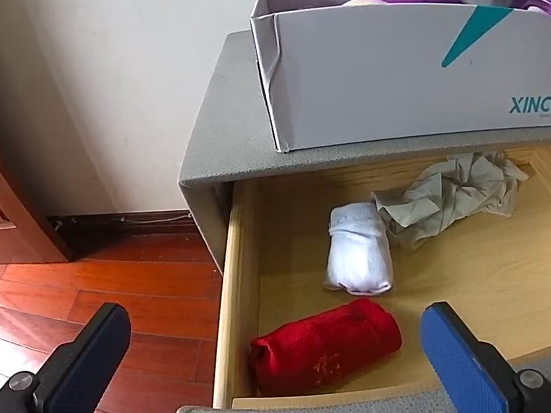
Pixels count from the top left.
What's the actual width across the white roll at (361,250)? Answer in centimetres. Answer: 5.7 centimetres
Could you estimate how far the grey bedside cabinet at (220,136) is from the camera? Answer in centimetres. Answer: 31.8 centimetres
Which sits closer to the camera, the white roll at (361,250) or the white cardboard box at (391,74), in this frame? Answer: The white cardboard box
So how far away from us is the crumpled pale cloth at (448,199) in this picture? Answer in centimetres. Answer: 34.4 centimetres
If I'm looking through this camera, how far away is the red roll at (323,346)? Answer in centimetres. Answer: 24.5 centimetres
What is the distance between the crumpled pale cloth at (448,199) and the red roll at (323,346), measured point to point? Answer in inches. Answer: 8.3 inches
